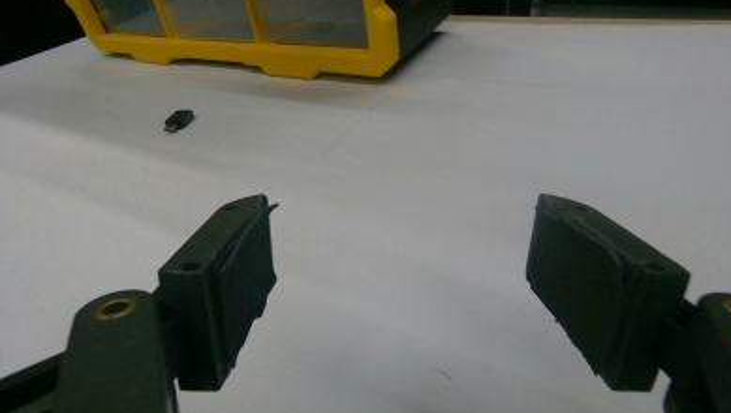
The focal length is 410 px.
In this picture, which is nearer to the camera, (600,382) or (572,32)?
(600,382)

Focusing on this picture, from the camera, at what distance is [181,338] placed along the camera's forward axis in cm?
7.0

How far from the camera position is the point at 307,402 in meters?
0.136

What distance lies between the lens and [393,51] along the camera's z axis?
1.019 ft

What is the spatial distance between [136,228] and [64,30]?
2.189 ft

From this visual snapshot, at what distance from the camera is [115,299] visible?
0.222ft

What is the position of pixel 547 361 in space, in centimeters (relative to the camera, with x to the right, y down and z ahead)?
(6.2, 5.3, 13.8)

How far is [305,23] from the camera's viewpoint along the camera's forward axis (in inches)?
13.43

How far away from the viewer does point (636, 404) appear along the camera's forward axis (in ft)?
0.408

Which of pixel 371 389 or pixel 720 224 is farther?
pixel 720 224

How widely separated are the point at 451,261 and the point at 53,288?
0.186 metres

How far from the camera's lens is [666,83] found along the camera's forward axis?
0.284m

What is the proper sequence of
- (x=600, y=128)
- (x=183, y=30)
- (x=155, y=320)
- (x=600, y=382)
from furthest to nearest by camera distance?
(x=183, y=30) > (x=600, y=128) > (x=600, y=382) > (x=155, y=320)

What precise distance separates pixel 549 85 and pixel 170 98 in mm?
315

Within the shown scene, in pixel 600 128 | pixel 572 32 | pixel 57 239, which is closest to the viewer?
pixel 57 239

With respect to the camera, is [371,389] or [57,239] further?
[57,239]

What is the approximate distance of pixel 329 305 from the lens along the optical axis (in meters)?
0.167

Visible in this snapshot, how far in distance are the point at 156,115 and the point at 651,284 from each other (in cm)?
35.8

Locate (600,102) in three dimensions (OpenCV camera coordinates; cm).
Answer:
(15.9, -7.0, 27.4)

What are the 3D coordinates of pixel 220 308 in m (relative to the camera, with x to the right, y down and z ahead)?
(-0.025, 0.018, 0.071)

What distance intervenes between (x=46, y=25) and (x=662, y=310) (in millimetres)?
881

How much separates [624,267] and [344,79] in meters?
0.311

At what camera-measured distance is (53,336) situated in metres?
0.169
